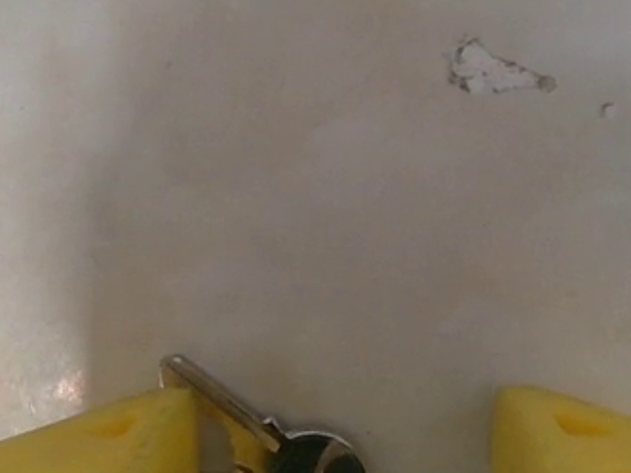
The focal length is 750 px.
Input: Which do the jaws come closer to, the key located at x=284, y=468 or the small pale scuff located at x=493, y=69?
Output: Closest is the key.
